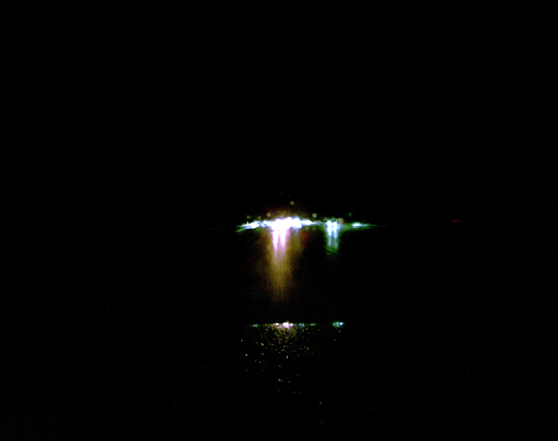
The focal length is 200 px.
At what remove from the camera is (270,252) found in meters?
10.6

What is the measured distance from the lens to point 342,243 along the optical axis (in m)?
13.4

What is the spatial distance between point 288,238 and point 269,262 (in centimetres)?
1023

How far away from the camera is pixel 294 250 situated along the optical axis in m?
11.1

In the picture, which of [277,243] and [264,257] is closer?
[264,257]

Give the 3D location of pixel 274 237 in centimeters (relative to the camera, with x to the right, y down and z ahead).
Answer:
(-54, 148, 1939)

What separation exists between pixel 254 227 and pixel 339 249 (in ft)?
97.4

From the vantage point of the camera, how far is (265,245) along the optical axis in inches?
535

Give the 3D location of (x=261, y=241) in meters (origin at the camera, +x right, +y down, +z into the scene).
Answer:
(-1.58, 1.56, 16.40)

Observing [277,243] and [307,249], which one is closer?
[307,249]

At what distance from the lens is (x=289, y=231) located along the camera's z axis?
97.5 ft

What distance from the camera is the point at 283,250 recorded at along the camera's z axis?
1121 cm

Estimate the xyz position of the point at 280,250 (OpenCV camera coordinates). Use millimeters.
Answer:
(41, 1543, 10888)

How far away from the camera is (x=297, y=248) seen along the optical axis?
1186 centimetres

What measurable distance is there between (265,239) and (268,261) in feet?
30.8

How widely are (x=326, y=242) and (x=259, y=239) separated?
6523mm

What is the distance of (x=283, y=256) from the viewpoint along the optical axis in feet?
30.6

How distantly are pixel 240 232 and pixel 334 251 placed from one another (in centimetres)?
2149

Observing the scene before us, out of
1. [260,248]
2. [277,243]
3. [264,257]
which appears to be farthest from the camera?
[277,243]

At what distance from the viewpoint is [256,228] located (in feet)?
129

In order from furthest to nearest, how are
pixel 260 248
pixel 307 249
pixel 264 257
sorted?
pixel 260 248 > pixel 307 249 > pixel 264 257

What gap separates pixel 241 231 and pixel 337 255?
78.7 ft
